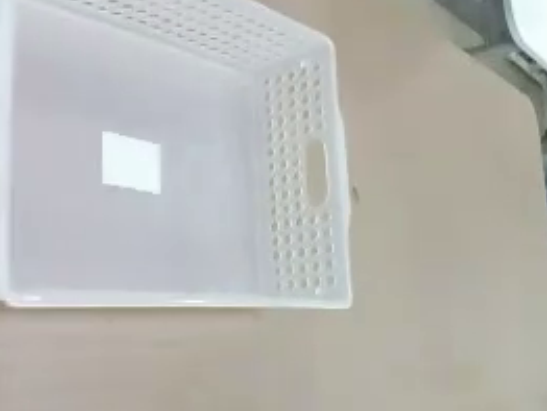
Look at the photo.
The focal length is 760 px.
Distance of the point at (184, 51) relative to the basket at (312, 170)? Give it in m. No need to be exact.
0.13
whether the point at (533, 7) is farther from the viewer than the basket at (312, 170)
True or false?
true
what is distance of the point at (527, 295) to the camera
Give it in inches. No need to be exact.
40
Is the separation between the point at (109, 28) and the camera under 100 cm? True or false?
true
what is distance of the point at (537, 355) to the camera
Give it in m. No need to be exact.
1.00
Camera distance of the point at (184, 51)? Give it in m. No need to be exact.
0.56
